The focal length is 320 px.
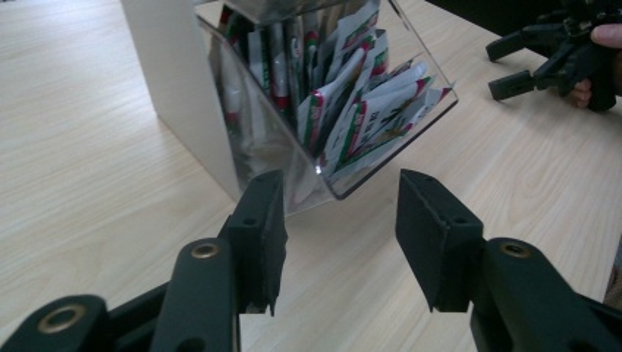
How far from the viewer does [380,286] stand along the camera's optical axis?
203 millimetres

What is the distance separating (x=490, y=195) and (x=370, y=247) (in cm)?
12.4

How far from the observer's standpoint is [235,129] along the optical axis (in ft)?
0.62

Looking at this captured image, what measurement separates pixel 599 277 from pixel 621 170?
0.15m

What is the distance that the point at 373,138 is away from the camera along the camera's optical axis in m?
0.19

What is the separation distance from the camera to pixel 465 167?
28.4 centimetres

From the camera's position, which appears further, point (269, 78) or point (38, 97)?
point (38, 97)

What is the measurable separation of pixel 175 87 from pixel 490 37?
47.1 centimetres

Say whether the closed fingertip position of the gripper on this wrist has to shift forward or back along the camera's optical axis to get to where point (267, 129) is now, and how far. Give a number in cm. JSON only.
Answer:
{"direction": "forward", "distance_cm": 6.8}

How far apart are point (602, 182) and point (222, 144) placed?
0.34 meters

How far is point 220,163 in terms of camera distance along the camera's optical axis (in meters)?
0.21

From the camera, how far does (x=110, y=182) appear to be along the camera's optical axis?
22.3 centimetres

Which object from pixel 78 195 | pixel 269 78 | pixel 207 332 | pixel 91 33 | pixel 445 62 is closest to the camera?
pixel 207 332

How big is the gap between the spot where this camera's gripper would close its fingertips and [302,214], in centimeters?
11.8

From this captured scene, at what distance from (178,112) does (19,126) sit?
13.0 cm

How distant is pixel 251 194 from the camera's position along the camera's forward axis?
8.7 centimetres

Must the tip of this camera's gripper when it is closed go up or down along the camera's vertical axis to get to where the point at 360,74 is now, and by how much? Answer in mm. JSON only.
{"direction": "up", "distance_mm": 64}

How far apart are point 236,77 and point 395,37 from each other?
0.12 meters

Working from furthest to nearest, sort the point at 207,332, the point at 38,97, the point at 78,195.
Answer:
the point at 38,97 > the point at 78,195 > the point at 207,332

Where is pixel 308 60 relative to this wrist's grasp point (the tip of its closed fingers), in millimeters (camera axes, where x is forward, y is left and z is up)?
(53, 11, 68)

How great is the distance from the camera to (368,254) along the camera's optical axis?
0.22m

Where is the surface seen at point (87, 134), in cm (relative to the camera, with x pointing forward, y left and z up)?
(24.7, 17.5, 3.3)

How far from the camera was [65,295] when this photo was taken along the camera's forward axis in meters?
0.17

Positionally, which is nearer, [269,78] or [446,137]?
[269,78]

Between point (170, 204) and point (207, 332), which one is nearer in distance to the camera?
point (207, 332)

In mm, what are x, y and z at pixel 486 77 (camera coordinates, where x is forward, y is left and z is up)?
(393, -218, 124)

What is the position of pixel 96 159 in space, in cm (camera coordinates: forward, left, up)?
(23.4, 15.9, 1.3)
